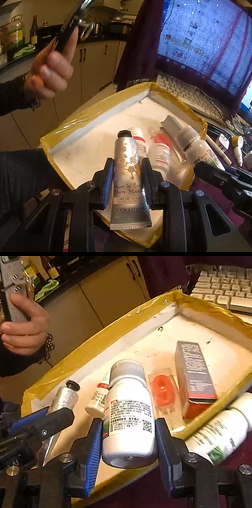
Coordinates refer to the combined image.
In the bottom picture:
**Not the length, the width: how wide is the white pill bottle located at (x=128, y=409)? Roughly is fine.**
0.03 m

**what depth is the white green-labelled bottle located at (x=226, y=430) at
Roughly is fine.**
0.12 m

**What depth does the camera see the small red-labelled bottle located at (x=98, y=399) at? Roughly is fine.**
0.20 m

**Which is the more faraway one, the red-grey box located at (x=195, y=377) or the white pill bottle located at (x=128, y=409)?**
The red-grey box

